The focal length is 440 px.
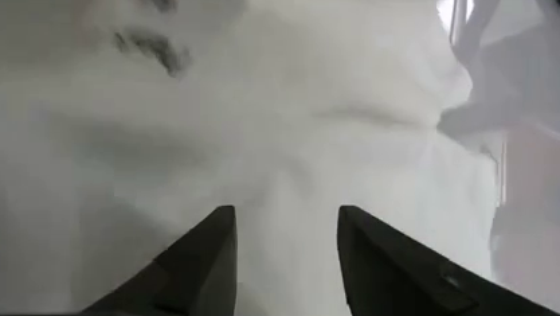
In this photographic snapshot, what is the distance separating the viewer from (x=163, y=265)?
0.072 metres

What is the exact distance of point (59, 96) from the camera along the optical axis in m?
0.111

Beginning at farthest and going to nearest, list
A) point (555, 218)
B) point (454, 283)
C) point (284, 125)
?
point (555, 218)
point (284, 125)
point (454, 283)

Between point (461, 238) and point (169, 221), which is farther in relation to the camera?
point (461, 238)

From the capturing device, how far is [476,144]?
28.3 centimetres

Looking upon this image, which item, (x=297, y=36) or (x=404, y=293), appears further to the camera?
(x=297, y=36)

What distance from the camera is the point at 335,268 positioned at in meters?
0.173

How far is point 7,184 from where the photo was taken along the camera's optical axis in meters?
0.098

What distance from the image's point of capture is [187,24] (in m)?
0.150

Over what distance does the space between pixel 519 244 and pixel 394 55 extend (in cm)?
15.6

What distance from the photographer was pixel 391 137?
0.220 m

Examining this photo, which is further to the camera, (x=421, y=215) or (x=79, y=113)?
(x=421, y=215)

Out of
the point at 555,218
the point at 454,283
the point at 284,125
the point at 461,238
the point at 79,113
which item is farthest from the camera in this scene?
the point at 555,218

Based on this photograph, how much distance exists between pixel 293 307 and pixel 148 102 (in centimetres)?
8.6

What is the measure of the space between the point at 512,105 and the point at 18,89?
0.334 meters

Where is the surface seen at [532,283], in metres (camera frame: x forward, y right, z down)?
(0.295, 0.163, 0.081)

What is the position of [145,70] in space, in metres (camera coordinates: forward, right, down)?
(0.134, -0.042, -0.028)

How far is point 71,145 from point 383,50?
6.68 inches

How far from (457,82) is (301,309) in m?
0.192

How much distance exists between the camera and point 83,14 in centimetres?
12.1

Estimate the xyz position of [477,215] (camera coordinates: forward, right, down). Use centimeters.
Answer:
(26.5, 11.5, 3.4)

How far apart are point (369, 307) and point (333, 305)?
87mm

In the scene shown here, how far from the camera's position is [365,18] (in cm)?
22.7
